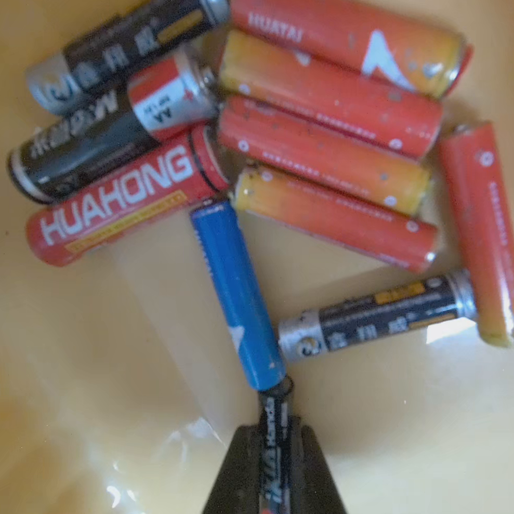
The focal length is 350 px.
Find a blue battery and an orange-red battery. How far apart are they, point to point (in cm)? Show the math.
Blue battery: at (214, 220), depth ≈ 7.4 cm
Orange-red battery: at (370, 109), depth ≈ 6.4 cm
Offset across the image ≈ 3.6 cm
Depth offset = 7.4 - 6.4 = 1.0 cm
Distance = sqrt(offset across the image^2 + depth offset^2) = sqrt(3.6^2 + 1.0^2) = 3.7 cm
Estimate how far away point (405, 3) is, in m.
0.064
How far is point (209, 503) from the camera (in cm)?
6.5
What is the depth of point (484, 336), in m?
0.074
